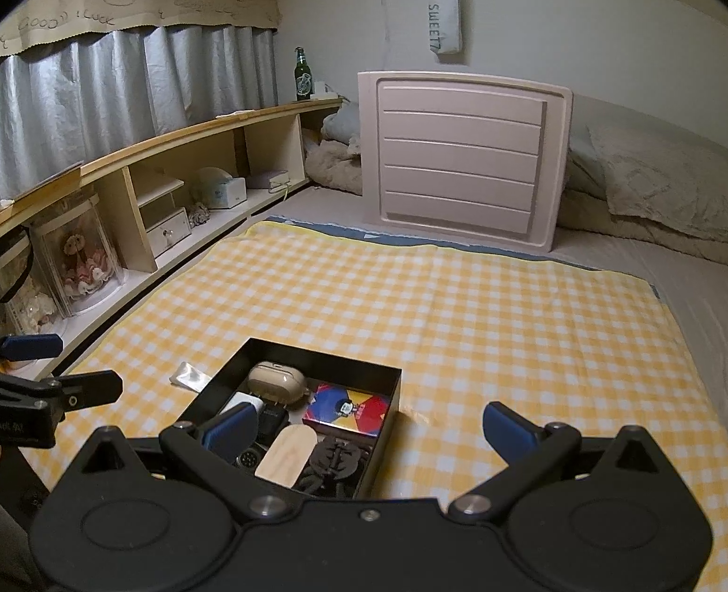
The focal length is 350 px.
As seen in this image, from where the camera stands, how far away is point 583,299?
56.7 centimetres

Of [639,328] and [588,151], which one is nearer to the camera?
[639,328]

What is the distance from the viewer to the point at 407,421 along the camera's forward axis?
392 mm

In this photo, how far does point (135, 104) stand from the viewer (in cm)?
78.1

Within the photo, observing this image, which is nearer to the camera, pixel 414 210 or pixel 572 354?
pixel 572 354

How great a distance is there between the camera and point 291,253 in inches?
29.68

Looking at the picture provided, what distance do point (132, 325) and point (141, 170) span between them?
46.2 centimetres

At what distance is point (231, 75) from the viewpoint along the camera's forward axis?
110.9 centimetres

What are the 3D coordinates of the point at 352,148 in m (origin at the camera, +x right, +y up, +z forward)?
(-0.038, 0.480, 1.069)

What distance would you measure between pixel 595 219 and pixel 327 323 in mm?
867

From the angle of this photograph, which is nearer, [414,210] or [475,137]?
[475,137]

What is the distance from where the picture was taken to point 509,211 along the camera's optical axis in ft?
2.648

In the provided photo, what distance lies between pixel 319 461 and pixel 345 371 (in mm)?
127

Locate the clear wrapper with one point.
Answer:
(189, 377)

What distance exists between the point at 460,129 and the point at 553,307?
47.1 centimetres

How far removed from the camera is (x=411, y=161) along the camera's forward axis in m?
0.845

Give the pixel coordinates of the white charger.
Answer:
(243, 401)

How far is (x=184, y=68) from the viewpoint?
90.7cm

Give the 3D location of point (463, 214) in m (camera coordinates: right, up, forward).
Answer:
(0.256, 0.214, 0.868)
